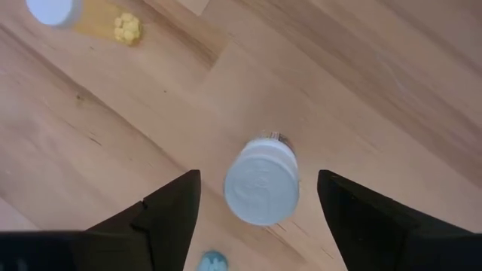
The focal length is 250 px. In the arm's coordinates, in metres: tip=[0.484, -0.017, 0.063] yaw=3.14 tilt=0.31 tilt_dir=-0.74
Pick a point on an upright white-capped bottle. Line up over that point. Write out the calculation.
Upright white-capped bottle: pixel (261, 181)
Spot straight below the gripper: (261, 179)
Gap right in the image ≈ 0.000 m
Gap up in the image ≈ 0.001 m
Image right, in the arm's axes = (cos(yaw), sin(yaw)) = (cos(3.14), sin(3.14)) = (-1.000, 0.002)
Image up, in the arm's axes = (-sin(yaw), cos(yaw)) = (-0.002, -1.000)
Move = gap right × image right + gap up × image up = 0.000 × (-1.000, 0.002) + 0.001 × (-0.002, -1.000) = (0.000, -0.001) m
New position = tip + move = (0.484, -0.017) + (0.000, -0.001) = (0.484, -0.018) m
Length of the move = √(0.000² + (-0.001)²) = 0.001 m
Lined up already (within 0.02 m)? 0.001 < 0.02, so yes
